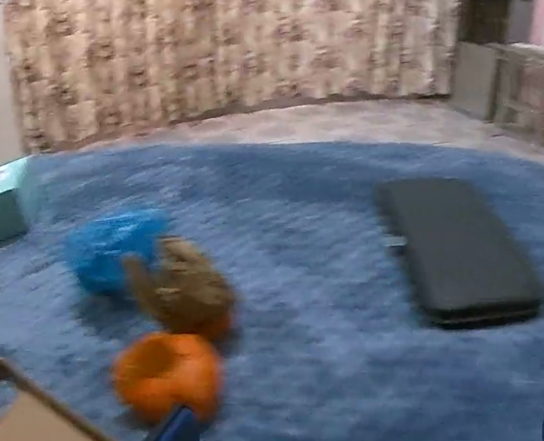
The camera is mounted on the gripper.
**Along the viewing direction, how far away is the flat black case at (459, 260)? Roughly is fine.**
Somewhere near 236 millimetres.

**Which object has the greater depth, the crumpled blue plastic bag at (111, 246) or the brown crumpled wad at (183, 287)?**
Looks like the crumpled blue plastic bag.

**Compared with the surface at (57, 138), is the surface at (154, 156) farther from the camera? True or false?**
false

**How far back from the lens is the surface at (533, 305)? Roughly is fine.**
I'd estimate 201 millimetres.

**Distance of the surface at (397, 309) from the lens? Roughly is fine.**
Looks like 222 millimetres.

